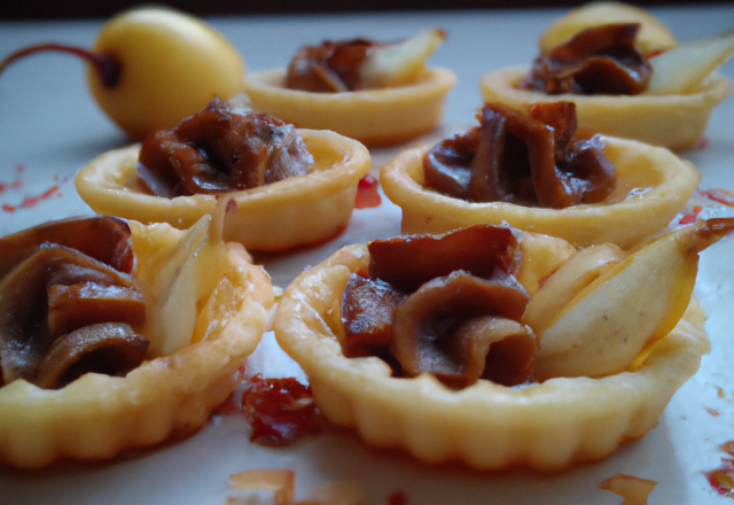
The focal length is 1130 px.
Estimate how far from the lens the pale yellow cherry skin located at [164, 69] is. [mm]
The pale yellow cherry skin located at [164, 69] is at a depth of 269mm.
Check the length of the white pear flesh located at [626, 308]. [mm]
Tip to tip, the white pear flesh located at [626, 308] measures about 33mm.
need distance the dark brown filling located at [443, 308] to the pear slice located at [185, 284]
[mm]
distance from the dark brown filling located at [443, 308] to the pear slice located at [185, 284] is roughly 36mm
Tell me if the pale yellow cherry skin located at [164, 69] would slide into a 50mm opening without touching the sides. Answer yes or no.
Yes.
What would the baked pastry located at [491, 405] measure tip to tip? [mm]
The length of the baked pastry located at [491, 405] is about 53mm.
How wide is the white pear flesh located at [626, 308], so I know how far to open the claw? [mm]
The white pear flesh located at [626, 308] is roughly 11mm across.
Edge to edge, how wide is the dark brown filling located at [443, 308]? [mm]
The dark brown filling located at [443, 308] is roughly 25mm across.
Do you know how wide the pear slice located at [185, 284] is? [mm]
The pear slice located at [185, 284] is roughly 11mm across.
